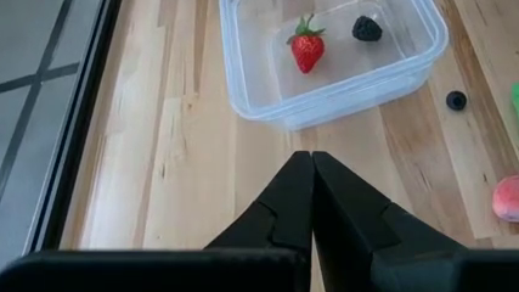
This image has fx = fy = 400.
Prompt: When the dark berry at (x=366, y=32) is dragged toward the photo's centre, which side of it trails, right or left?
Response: right

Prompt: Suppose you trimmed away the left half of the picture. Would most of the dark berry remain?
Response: yes

